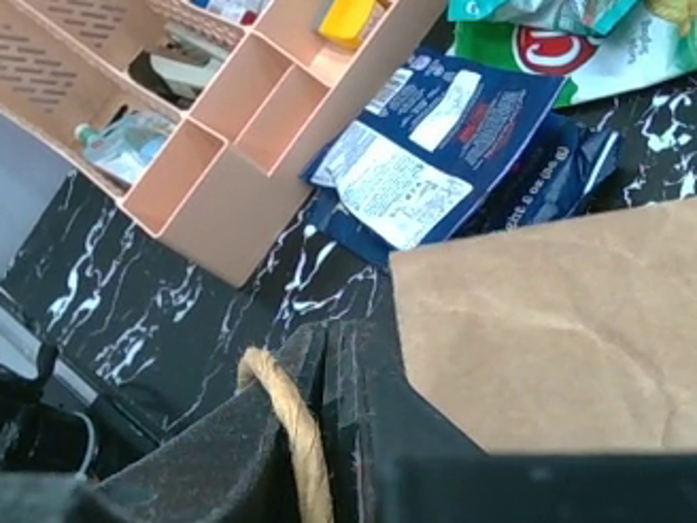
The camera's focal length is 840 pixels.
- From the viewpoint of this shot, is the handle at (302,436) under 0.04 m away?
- No.
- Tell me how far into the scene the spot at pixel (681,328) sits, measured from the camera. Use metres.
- 0.191 m.
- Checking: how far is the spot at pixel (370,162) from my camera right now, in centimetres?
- 57.0 cm.
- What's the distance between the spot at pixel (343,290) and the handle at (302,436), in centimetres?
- 48.8 cm.
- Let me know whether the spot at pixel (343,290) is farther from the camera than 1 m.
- No.
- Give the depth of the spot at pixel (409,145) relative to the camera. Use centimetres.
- 55.7 cm.
